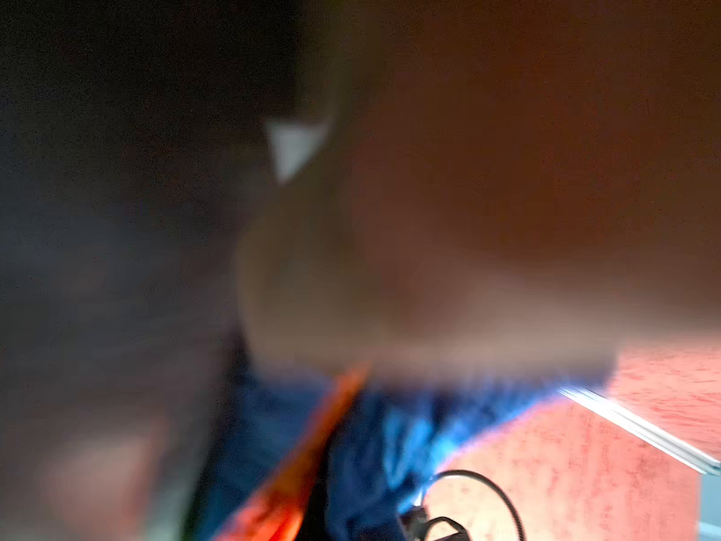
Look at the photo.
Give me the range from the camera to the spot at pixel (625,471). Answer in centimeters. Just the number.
83.2
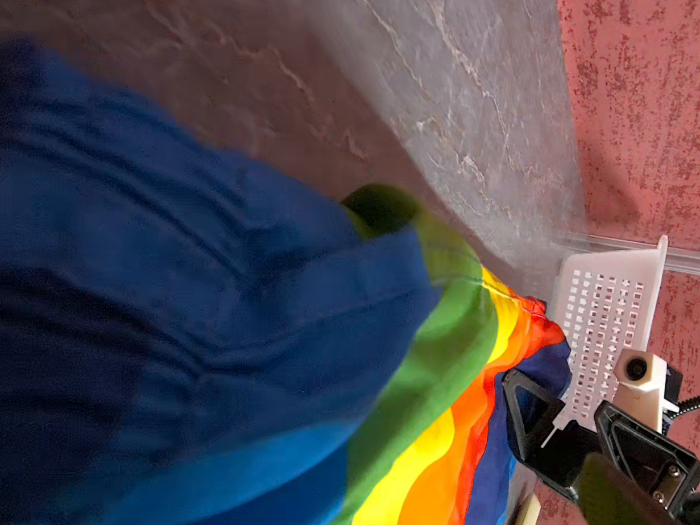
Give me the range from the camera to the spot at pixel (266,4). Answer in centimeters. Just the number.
9.7
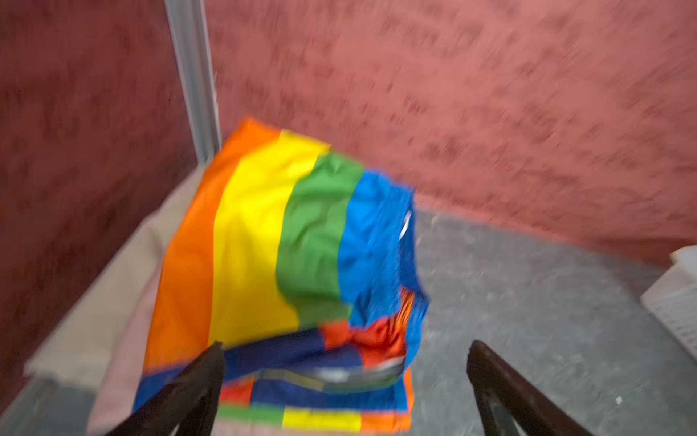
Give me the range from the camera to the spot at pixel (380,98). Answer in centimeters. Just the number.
40.4
